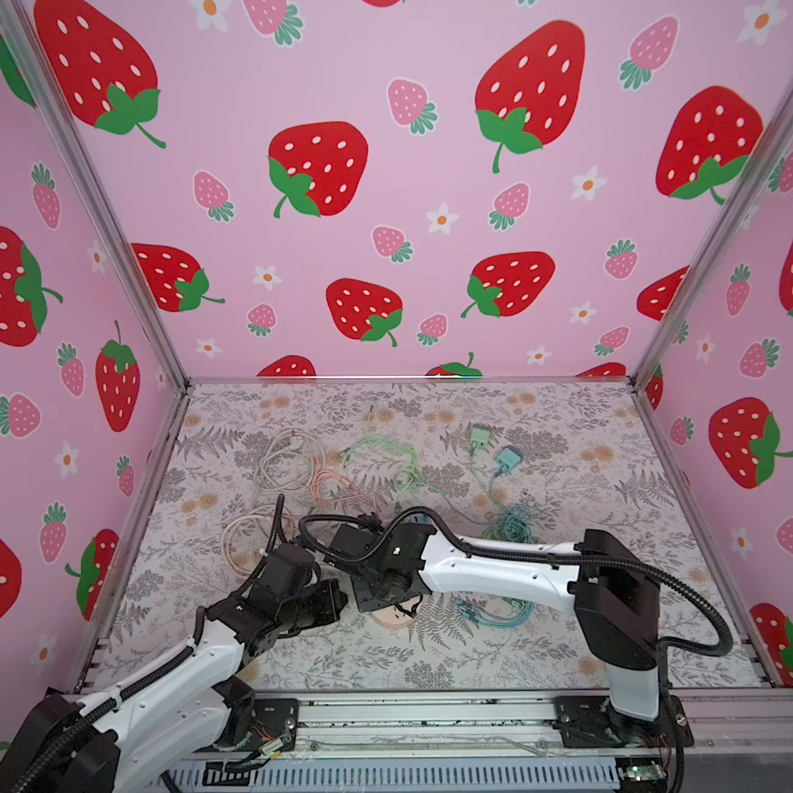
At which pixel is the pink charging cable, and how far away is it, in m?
(315, 486), 1.018 m
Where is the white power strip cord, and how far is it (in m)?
(290, 459), 1.092 m
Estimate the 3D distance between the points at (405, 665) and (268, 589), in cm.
30.4
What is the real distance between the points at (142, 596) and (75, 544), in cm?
15.9
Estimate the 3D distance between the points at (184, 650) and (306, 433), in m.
0.63
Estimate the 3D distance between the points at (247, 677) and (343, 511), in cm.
34.6
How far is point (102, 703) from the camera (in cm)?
45.1
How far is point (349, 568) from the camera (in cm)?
66.9
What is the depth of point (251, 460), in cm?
108.3
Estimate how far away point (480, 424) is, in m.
1.15
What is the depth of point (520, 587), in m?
0.51
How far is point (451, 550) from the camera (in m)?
0.56
